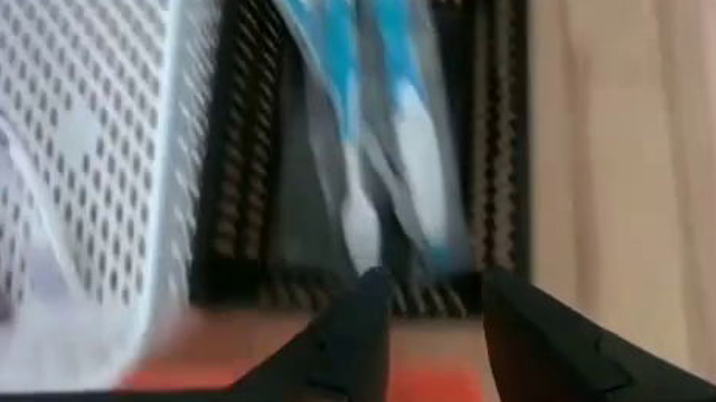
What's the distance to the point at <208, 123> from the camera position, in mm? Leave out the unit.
173

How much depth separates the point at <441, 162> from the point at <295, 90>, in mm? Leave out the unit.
42

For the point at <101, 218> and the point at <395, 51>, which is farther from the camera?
point at <101, 218>

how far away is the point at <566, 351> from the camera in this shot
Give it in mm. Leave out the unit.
67

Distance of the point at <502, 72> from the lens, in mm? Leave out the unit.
193

